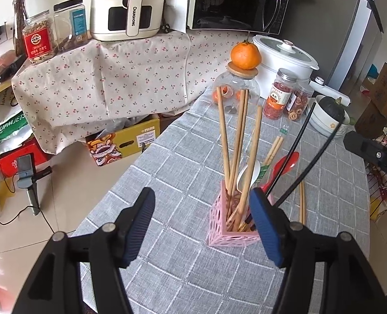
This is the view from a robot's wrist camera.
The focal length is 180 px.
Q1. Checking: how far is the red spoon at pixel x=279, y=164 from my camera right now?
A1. Approx. 228 millimetres

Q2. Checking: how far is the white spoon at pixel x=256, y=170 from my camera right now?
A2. Approx. 222 millimetres

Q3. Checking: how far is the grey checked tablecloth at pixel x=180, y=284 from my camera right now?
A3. Approx. 231 millimetres

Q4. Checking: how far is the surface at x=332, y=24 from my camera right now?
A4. Approx. 464 millimetres

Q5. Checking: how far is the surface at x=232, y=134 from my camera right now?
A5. Approx. 441 millimetres

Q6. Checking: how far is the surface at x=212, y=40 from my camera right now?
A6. Approx. 549 millimetres

